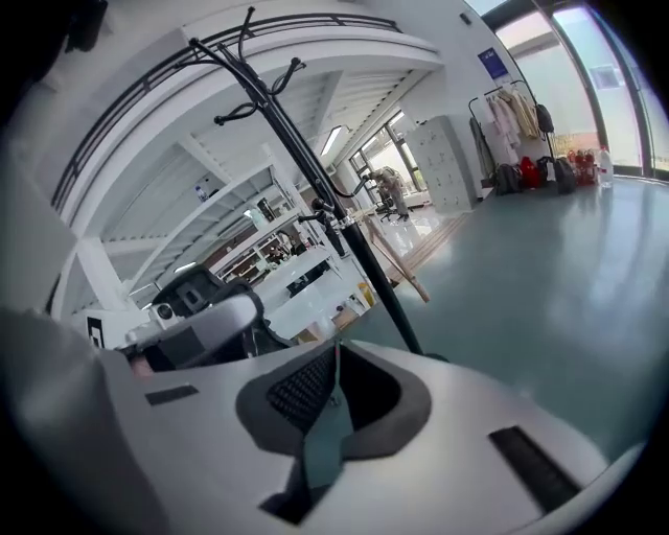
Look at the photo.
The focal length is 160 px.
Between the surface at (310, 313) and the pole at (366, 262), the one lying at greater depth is the surface at (310, 313).
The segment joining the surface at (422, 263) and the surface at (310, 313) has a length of 1.39 m.
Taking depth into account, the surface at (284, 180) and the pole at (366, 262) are 1.01 m apart.
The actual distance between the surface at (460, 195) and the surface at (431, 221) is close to 0.77 m.
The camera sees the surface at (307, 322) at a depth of 1.38 m.
